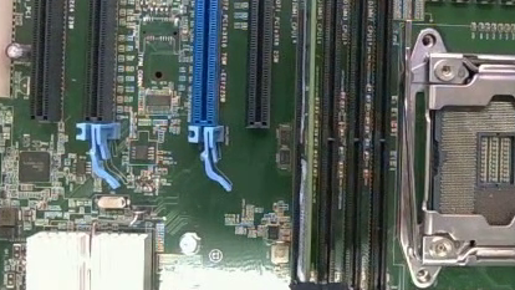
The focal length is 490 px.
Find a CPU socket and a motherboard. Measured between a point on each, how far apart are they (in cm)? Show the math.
CPU socket: pixel (498, 172), depth ≈ 19.6 cm
Motherboard: pixel (227, 60), depth ≈ 19.5 cm
Offset in the image plane ≈ 11.7 cm
Depth offset = 19.6 - 19.5 = 0.1 cm
Distance = √(offset in the image plane² + depth offset²) = √(11.7² + 0.1²) = 11.7 cm
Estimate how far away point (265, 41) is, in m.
0.192
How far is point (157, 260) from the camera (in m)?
0.193
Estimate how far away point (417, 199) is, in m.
0.195
